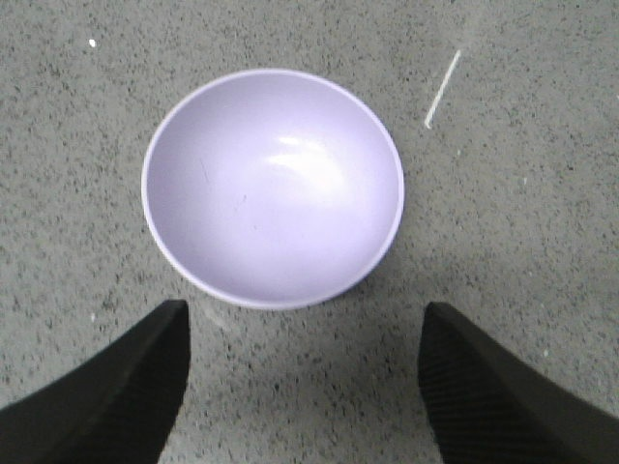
6 cm of clearance, enough for the bowl? (yes/no)
No.
What's the z-distance of the bowl from the camera? I need it in centimeters. Tell me briefly.
Depth: 29.5 cm.
